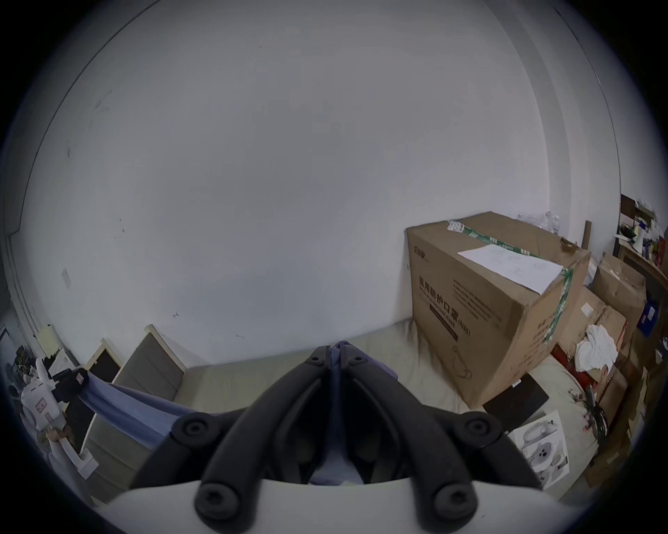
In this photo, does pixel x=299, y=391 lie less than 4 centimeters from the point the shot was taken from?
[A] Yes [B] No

B

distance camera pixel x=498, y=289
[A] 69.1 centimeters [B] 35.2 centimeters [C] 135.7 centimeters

B

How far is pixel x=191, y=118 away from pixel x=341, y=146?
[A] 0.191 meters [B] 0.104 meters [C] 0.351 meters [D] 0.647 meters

D

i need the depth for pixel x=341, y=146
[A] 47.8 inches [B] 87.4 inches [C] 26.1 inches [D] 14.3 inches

C

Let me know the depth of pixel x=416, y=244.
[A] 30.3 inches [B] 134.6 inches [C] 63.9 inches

A

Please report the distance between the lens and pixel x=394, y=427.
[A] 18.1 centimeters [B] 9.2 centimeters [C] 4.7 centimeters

C

